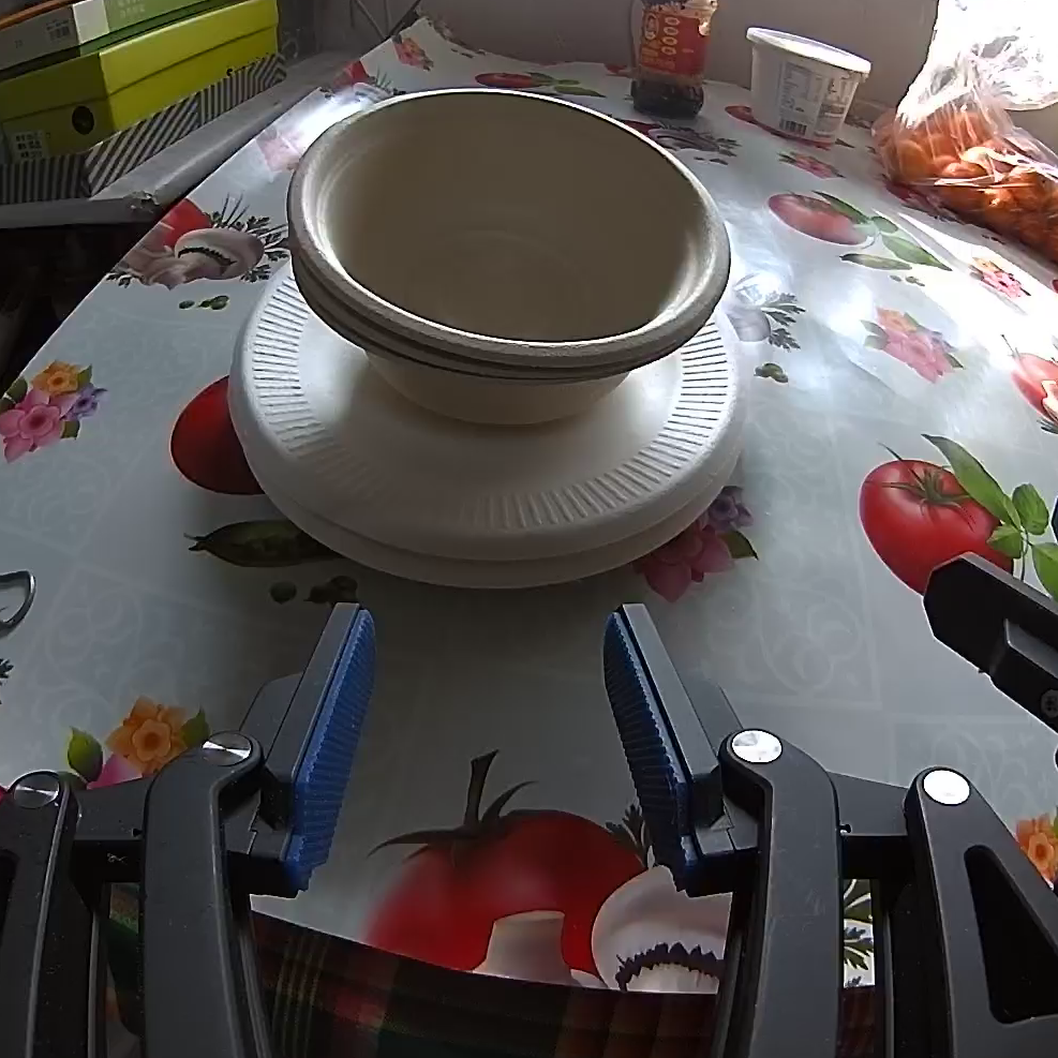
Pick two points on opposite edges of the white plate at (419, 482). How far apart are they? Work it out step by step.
Real size: about 15.9 cm
Edge pixels: (230, 399), (737, 453)
Size in the image = sqrt((737 - 230)^2 + (453 - 399)^2) = 510 px
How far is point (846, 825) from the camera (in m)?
0.064
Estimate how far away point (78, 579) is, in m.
0.178
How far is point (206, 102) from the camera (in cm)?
49.9
